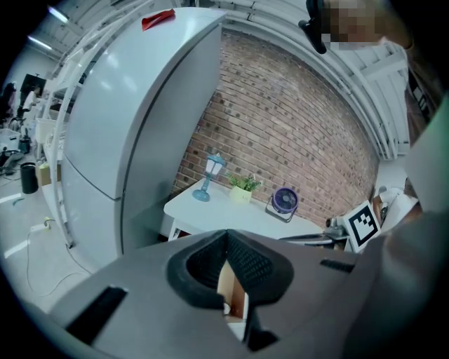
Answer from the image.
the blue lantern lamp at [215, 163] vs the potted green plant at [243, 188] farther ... the potted green plant
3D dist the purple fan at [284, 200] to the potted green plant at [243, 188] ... 0.25 meters
